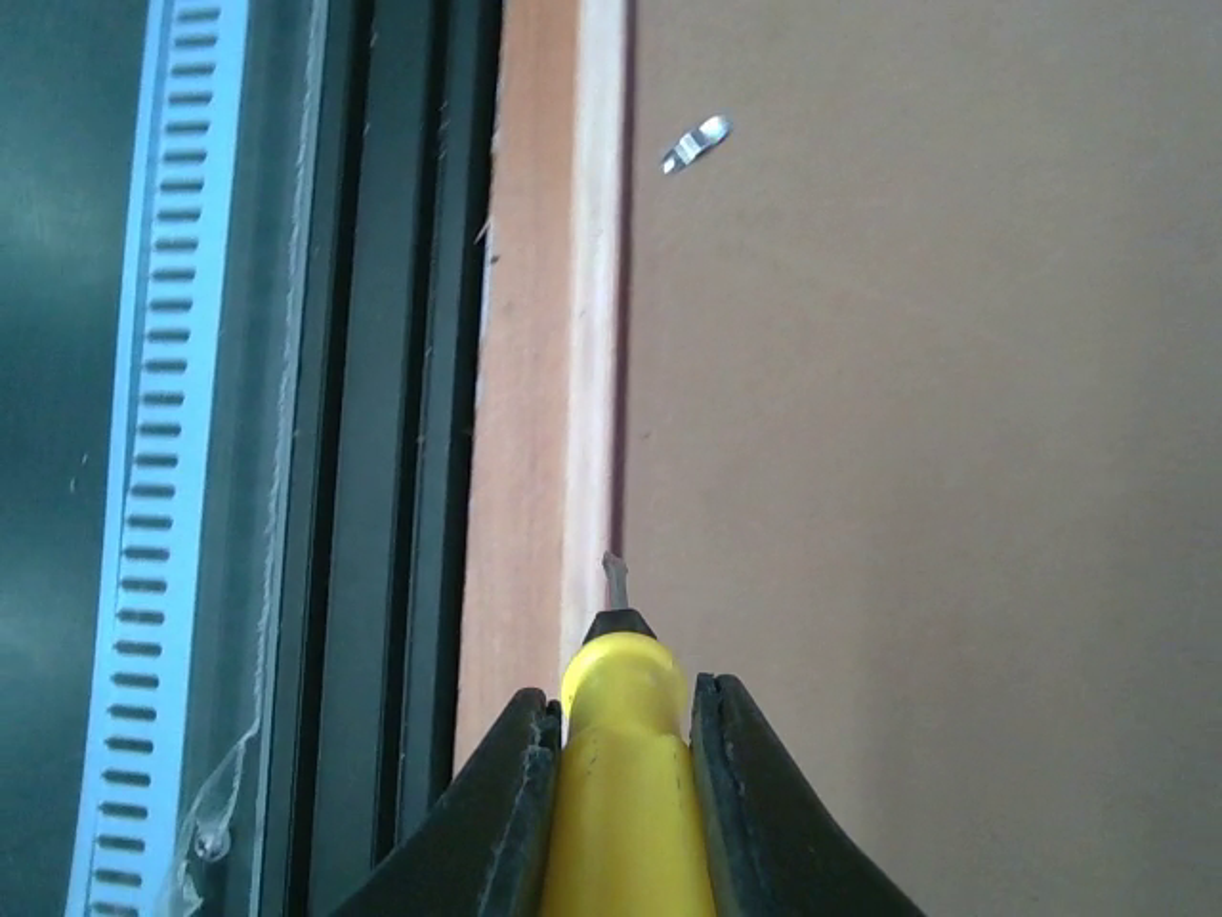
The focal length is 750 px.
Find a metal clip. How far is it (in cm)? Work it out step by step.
Location: (694, 144)
Opposite edges: (661, 167), (728, 120)
Size in pixels = sqrt((728 - 661)^2 + (167 - 120)^2) = 82 px
Physical size ≈ 2.6 cm
Distance from the camera = focal length * physical size / size in pixels = 750 * 2.6 / 82 = 23.8 cm
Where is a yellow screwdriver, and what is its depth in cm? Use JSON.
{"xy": [621, 725], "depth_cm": 7.9}
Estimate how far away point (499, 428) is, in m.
0.249
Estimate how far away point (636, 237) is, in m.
0.245
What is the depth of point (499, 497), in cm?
24.7
